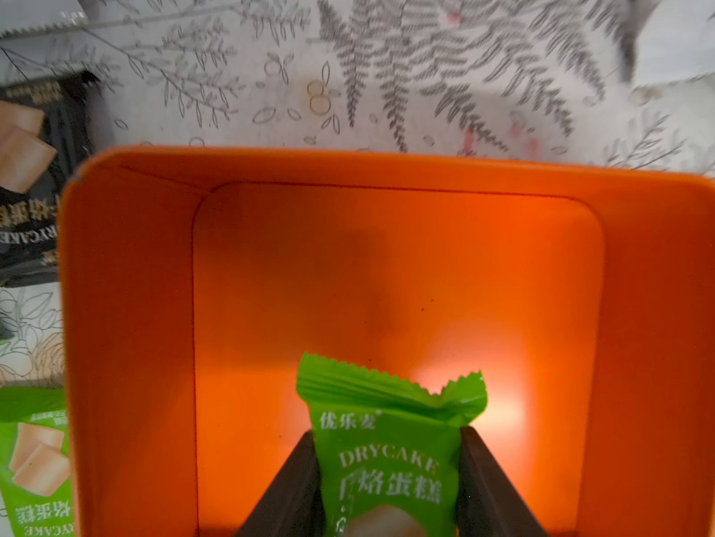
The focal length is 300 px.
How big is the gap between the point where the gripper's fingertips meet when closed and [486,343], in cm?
6.7

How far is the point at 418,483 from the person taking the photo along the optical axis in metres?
0.078

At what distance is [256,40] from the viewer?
133 millimetres

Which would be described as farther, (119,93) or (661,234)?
(119,93)

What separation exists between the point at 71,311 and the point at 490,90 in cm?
16.2

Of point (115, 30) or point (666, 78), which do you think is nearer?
point (666, 78)

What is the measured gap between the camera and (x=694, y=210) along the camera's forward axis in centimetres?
8.2

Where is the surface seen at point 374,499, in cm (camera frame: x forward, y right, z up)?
(7.9, 0.5, -5.7)

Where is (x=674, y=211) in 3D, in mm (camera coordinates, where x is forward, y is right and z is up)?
(89, 103, 17)

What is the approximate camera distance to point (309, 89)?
0.133 meters

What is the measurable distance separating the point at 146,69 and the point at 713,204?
0.207 metres

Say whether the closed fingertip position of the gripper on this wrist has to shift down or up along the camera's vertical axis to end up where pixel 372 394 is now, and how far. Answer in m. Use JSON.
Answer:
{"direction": "up", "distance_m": 0.018}

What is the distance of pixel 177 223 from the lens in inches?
5.05

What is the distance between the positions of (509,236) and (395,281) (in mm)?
54

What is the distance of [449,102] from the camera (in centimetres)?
12.8

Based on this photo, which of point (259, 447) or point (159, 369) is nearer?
point (159, 369)

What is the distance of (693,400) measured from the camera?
3.27 inches

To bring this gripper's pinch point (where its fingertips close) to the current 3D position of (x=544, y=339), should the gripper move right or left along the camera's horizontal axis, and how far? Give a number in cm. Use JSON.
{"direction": "right", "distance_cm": 7.7}

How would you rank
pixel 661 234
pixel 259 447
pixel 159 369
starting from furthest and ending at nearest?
pixel 259 447
pixel 159 369
pixel 661 234

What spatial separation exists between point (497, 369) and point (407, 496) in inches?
3.04

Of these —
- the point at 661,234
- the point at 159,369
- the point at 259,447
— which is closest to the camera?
the point at 661,234

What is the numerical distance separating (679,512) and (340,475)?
4.31 inches

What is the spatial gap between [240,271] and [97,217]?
0.055 meters

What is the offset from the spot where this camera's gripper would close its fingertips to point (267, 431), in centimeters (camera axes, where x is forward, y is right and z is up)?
(5.0, -5.0, -2.0)

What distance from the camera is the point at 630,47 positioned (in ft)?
0.393

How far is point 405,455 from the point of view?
0.262 feet

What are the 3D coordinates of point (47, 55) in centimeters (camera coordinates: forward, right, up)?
(14.0, -13.0, 8.4)
